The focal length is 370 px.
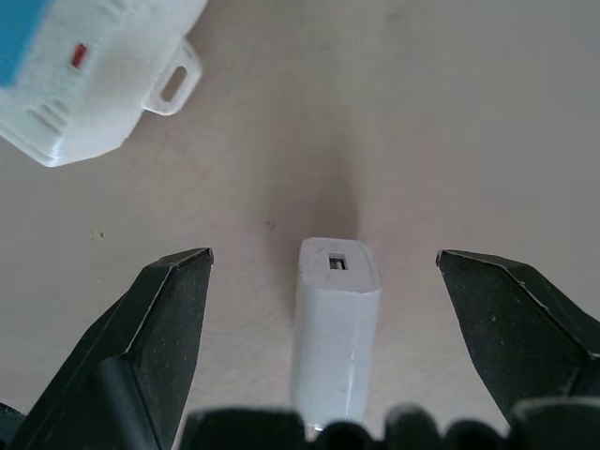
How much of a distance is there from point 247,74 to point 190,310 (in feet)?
0.274

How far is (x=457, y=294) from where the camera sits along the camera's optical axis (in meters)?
0.097

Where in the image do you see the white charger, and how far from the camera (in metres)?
(335, 327), 0.110 metres

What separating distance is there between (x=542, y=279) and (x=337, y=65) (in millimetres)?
92

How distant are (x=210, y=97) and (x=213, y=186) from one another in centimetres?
3.3

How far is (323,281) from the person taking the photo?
0.370ft

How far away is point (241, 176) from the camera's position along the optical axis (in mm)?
141

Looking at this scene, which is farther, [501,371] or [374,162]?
[374,162]

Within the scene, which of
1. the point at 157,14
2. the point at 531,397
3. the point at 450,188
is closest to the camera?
the point at 531,397

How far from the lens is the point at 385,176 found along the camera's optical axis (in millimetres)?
139

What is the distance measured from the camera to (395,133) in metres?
0.134

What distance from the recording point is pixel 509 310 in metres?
0.075

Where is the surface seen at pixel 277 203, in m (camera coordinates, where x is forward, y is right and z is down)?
(0.144, -0.007, -0.008)

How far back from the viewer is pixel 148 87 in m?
0.119

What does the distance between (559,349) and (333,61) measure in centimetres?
10.5

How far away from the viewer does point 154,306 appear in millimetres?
67

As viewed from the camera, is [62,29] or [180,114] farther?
[180,114]

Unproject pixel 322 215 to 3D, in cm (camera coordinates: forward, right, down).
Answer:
(14.4, 1.0, -0.4)
